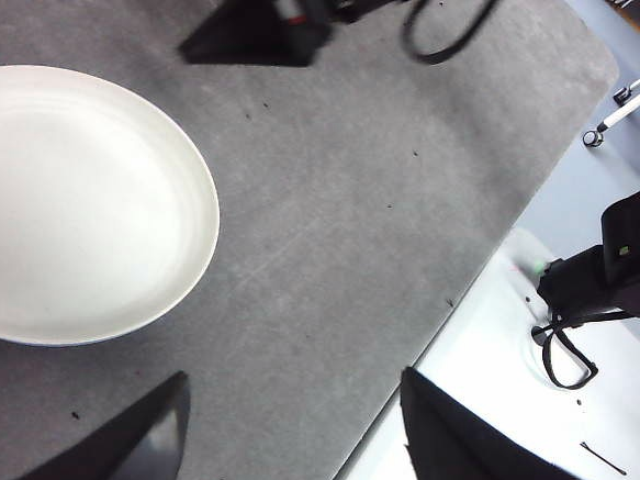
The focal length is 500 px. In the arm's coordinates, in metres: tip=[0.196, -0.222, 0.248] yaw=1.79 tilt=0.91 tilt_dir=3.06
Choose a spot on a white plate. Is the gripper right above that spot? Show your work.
White plate: at (80, 214)
Spot straight below the gripper: (169, 475)
Gap right in the image ≈ -0.079 m
Gap up in the image ≈ 0.150 m
Image right, in the arm's axes = (cos(yaw), sin(yaw)) = (cos(1.79), sin(1.79)) = (-0.217, 0.976)
Image up, in the arm's axes = (-sin(yaw), cos(yaw)) = (-0.976, -0.217)
Move = gap right × image right + gap up × image up = -0.079 × (-0.217, 0.976) + 0.150 × (-0.976, -0.217) = (-0.129, -0.110) m
Target = tip + move = (0.196, -0.222) + (-0.129, -0.110) = (0.067, -0.332) m
Distance to move = √((-0.129)² + (-0.110)²) = 0.170 m
Lined up (within 0.02 m)? 0.170 ≥ 0.02, so no
